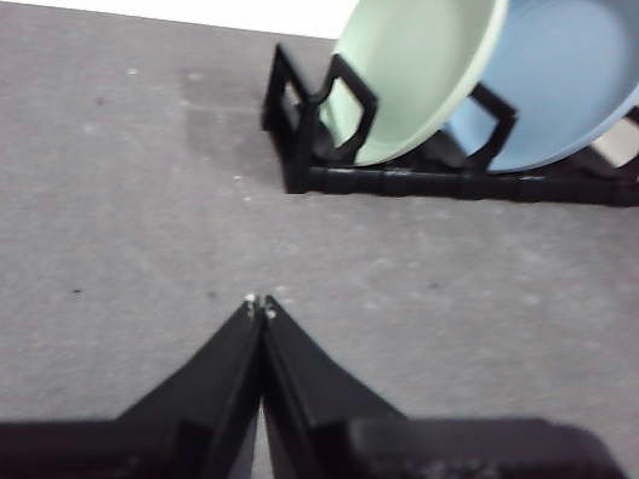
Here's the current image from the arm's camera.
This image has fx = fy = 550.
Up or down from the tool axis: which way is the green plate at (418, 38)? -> Up.
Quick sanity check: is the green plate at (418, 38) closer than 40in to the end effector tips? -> Yes.
